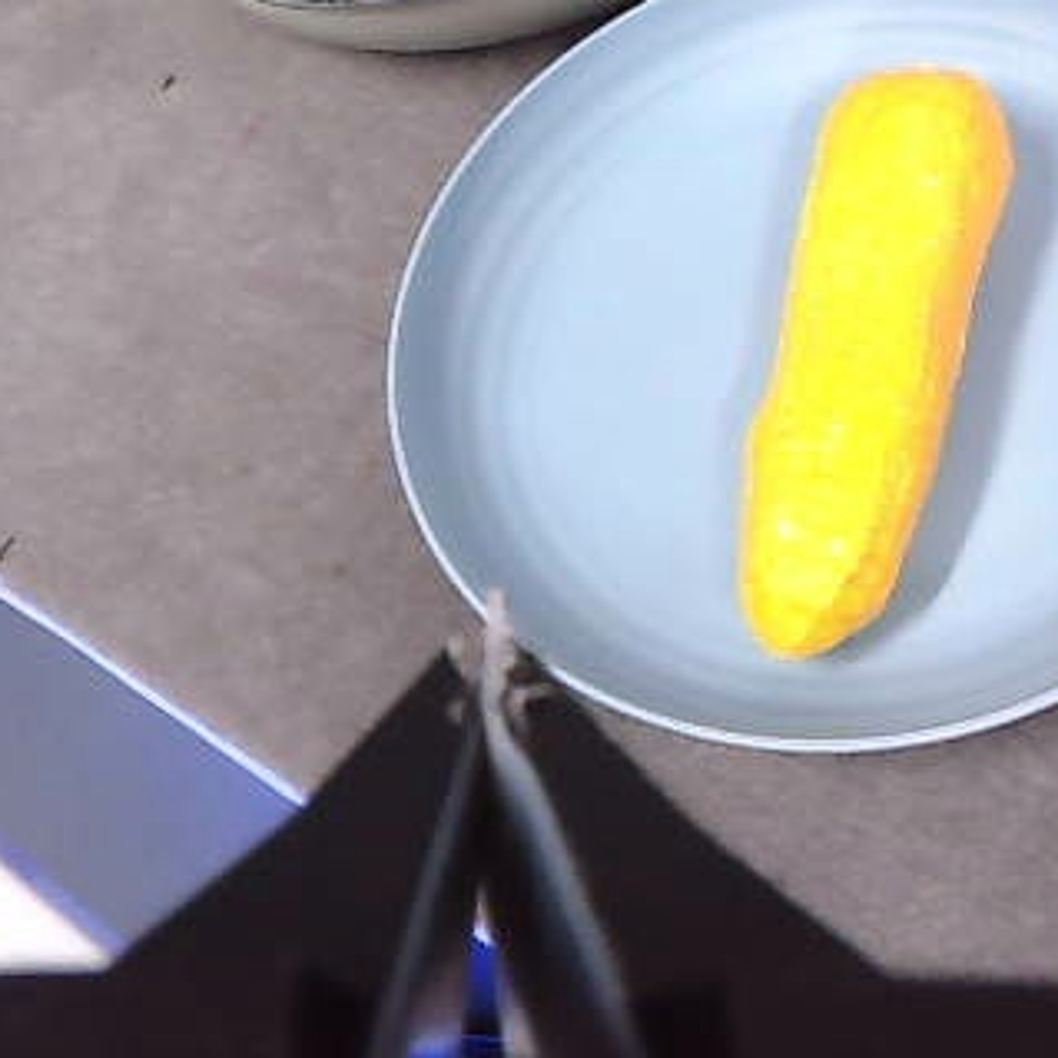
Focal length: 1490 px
[request] Out of the plate at pixel column 562, row 316 and the corn at pixel column 870, row 359, which is larger in reality?
[reply] the plate
[request] Given the location of the corn at pixel column 870, row 359, what camera-frame translation (left/right, up/down, forward/back) would bring the plate at pixel column 562, row 316 to it? Measure in cm.
[reply] right 5.8 cm, down 1.2 cm, back 6.8 cm
